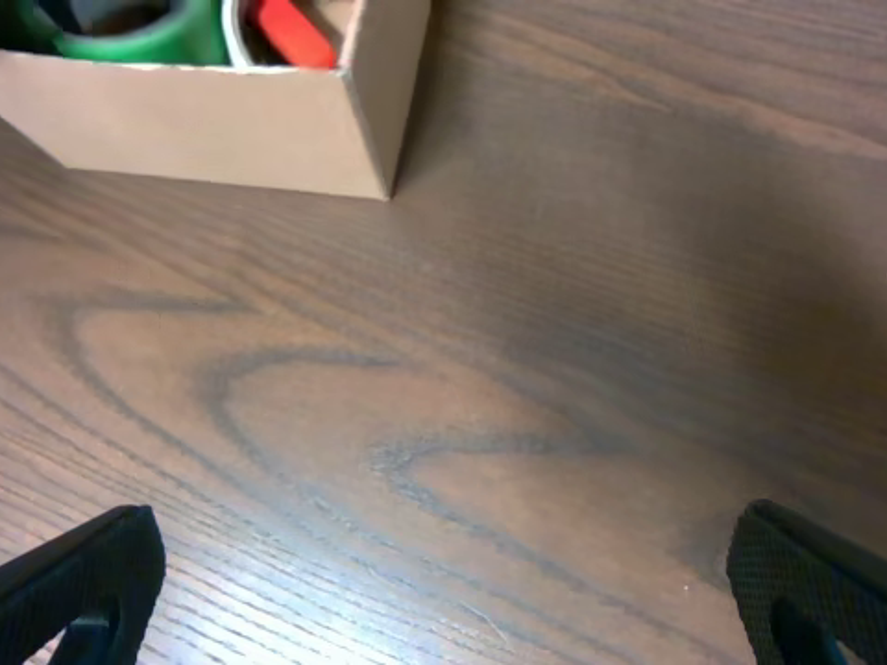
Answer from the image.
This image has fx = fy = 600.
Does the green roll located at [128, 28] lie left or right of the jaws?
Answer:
left
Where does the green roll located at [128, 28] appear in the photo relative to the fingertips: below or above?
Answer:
above
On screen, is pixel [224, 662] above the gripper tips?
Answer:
no
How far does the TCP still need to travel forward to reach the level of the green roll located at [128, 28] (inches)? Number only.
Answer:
9.4
